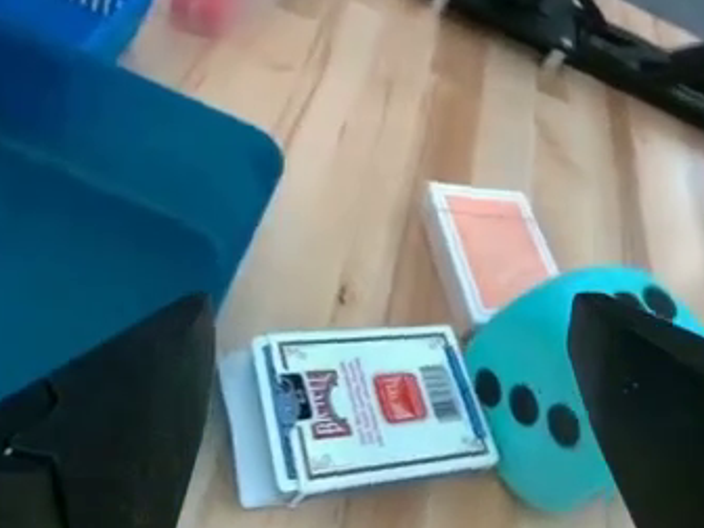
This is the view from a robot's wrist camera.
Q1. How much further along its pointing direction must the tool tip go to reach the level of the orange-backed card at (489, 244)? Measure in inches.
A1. Something like 9.6 inches.

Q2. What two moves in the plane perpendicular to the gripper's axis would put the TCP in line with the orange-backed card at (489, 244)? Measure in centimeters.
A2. The gripper should go 6.9 centimeters right and 9.0 centimeters down.

